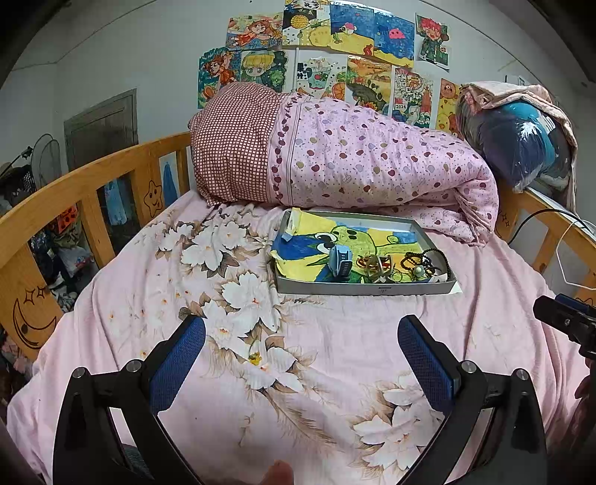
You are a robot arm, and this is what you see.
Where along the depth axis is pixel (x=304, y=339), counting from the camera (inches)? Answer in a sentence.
From where the picture was taken, pixel (x=304, y=339) is about 11.8 in away.
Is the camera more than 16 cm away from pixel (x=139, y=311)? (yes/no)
yes
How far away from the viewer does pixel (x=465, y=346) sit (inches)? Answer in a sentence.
Seen from the camera, pixel (x=465, y=346) lies at a depth of 10.8 in.
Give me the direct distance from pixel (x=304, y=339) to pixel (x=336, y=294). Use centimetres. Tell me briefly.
Straight-line distance, pixel (x=304, y=339) to pixel (x=336, y=294): 10.7 cm.
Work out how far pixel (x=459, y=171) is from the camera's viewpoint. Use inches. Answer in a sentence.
In this image, the depth of pixel (x=459, y=171) is roughly 18.3 in.
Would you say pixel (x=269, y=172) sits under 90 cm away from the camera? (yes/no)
yes
